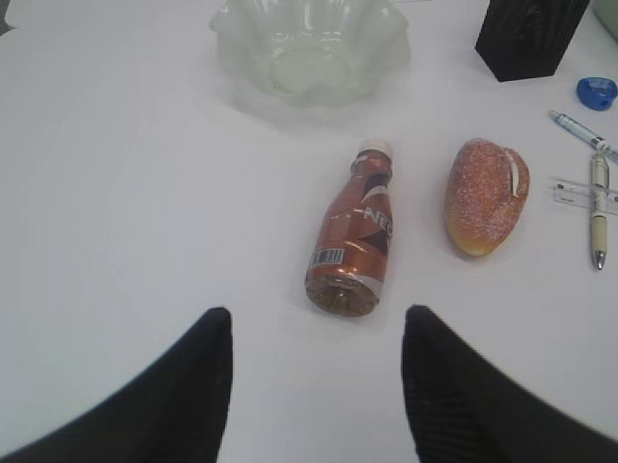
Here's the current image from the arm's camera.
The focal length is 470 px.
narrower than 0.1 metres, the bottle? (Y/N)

Y

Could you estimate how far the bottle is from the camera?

0.344 metres

